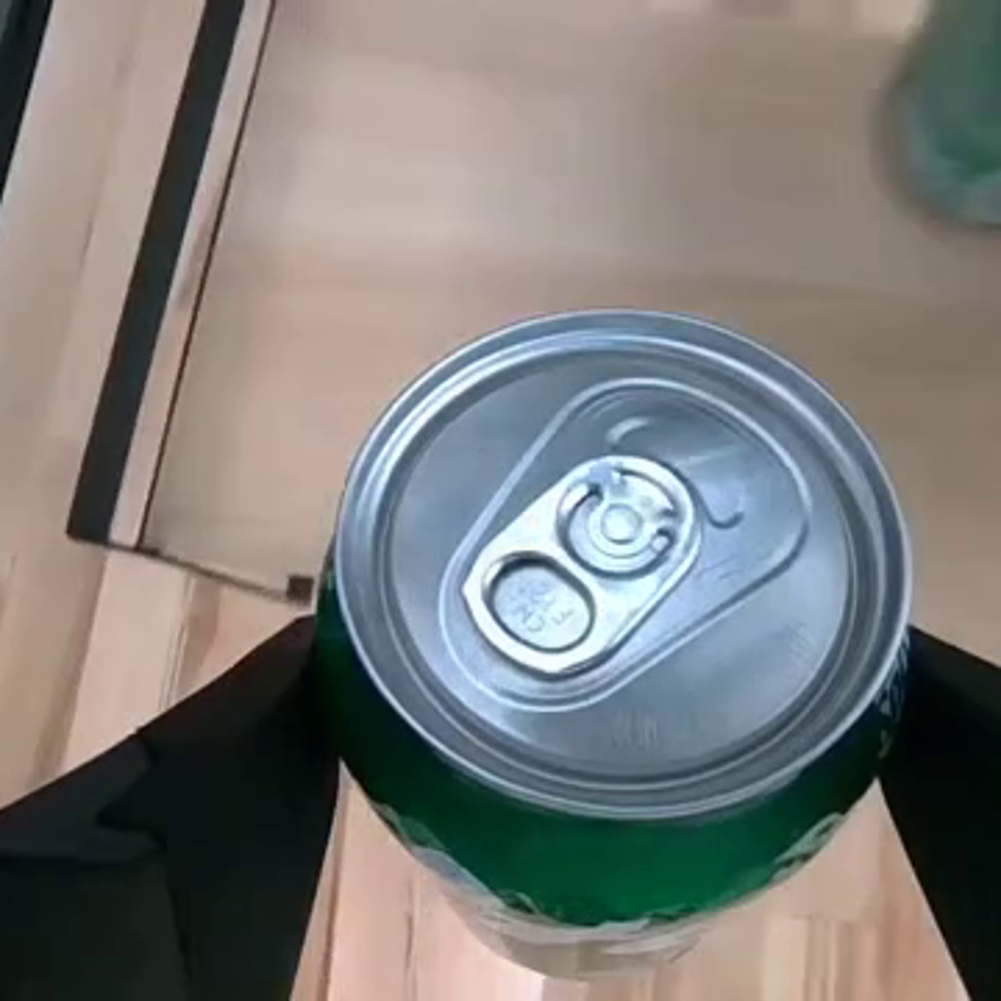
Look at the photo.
The camera sees the green aluminium can at (613, 627) at a depth of 3 inches.
